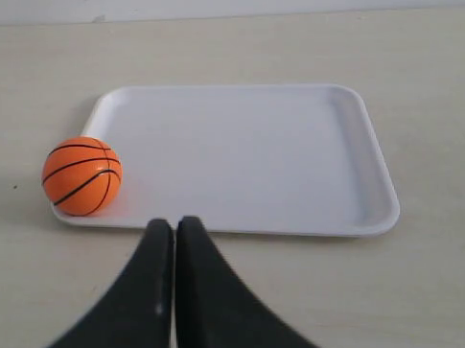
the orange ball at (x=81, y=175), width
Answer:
58 millimetres.
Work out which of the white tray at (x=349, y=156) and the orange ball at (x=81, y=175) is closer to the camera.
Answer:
The orange ball.
